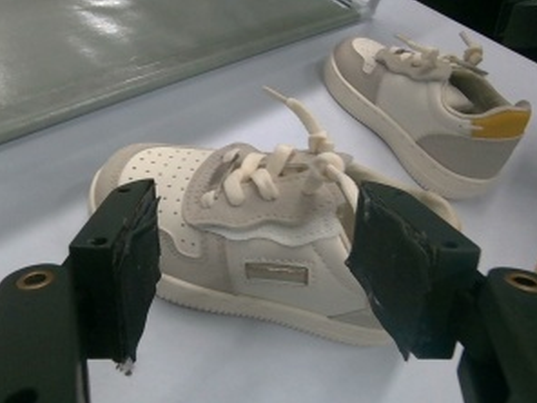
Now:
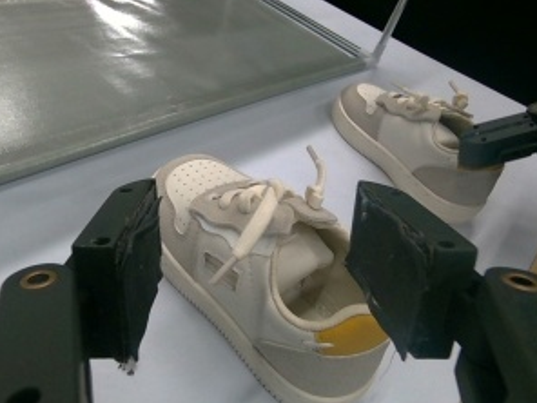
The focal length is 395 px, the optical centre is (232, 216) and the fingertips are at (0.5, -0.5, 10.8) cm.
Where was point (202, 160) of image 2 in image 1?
[164, 148]
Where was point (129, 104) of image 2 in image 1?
[85, 67]
